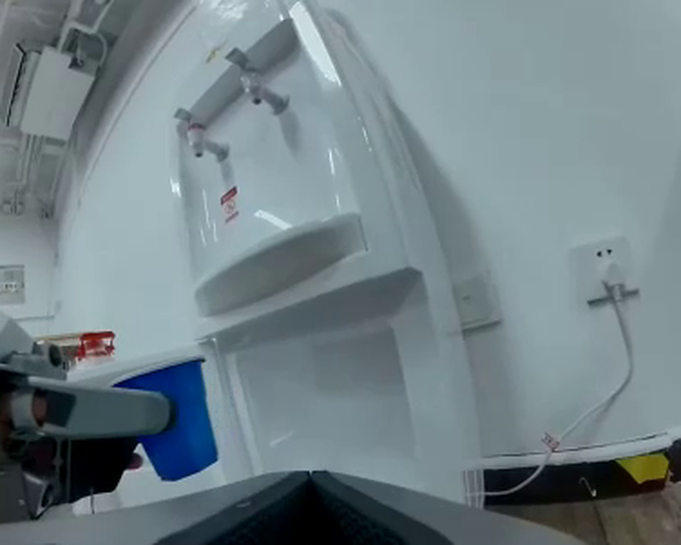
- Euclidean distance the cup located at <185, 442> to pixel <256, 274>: 154 mm.
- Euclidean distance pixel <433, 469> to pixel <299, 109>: 406 mm.
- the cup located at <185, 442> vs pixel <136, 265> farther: Pixel <136, 265>.
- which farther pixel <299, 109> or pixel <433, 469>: Pixel <299, 109>.
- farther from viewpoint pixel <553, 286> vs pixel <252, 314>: Pixel <553, 286>.
